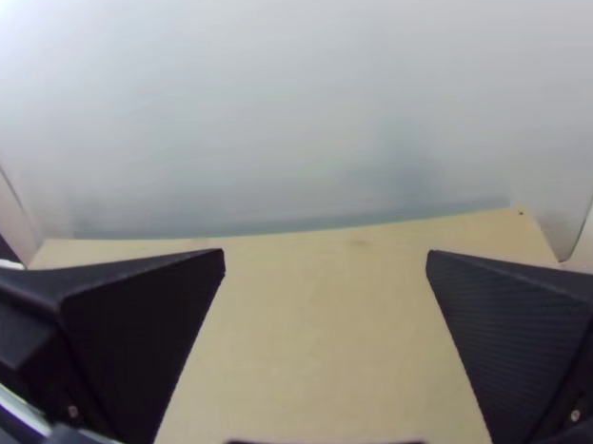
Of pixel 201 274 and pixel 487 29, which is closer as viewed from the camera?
pixel 201 274

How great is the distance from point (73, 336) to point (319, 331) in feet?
1.338

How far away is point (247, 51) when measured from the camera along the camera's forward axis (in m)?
0.491

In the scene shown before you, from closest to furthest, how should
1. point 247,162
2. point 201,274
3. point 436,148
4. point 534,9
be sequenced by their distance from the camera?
point 201,274 → point 534,9 → point 436,148 → point 247,162

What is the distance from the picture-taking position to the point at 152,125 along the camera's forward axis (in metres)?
0.617

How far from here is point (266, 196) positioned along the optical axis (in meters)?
0.696

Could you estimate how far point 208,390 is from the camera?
1.281 ft

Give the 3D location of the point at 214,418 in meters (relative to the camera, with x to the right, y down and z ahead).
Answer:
(-0.110, 0.257, 0.358)

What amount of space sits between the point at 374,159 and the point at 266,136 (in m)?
0.210

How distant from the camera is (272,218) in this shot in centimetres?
73.6

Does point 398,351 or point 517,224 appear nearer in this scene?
point 398,351

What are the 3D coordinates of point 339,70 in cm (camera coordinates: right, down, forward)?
(6.8, -24.7, 49.2)

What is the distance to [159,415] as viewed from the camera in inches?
2.71

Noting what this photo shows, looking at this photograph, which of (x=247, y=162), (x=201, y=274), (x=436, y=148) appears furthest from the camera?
(x=247, y=162)

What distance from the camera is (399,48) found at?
0.448 meters

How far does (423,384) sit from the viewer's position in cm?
33.2

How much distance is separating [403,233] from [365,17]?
355mm

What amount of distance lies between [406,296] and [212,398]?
0.300 m

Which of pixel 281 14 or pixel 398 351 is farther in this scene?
pixel 281 14

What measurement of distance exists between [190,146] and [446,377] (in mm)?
606

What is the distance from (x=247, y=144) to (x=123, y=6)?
378mm

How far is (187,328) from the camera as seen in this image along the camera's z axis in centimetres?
8.5

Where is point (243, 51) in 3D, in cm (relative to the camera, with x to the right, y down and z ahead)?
(-9.6, -28.2, 49.2)
